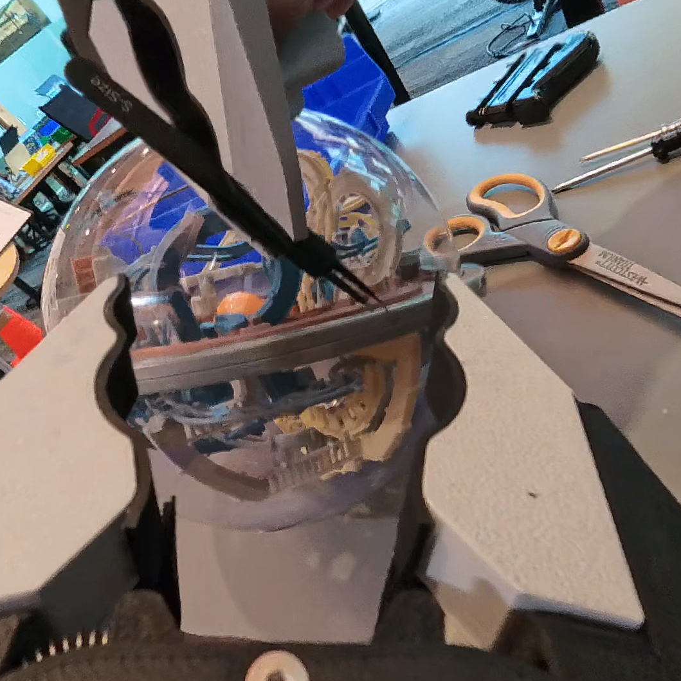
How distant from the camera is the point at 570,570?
0.068 meters

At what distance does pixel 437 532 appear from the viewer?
0.232 ft

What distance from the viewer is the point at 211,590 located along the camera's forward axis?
0.297 m

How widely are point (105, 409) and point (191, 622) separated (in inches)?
10.11

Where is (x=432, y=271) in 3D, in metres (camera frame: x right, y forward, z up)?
(0.027, 0.167, 0.022)

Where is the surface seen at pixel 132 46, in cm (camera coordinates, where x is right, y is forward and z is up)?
(-6.3, 14.6, 8.8)

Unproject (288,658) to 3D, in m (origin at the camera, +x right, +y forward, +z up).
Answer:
(-0.006, 0.052, -0.031)

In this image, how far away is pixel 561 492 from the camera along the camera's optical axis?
78 mm

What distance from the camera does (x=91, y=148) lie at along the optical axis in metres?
2.280

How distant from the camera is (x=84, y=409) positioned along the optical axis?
8.2 cm

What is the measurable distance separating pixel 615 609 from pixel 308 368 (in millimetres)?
104

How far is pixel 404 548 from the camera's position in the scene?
81 millimetres

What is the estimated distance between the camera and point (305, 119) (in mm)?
192

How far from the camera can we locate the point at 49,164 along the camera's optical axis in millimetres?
3973
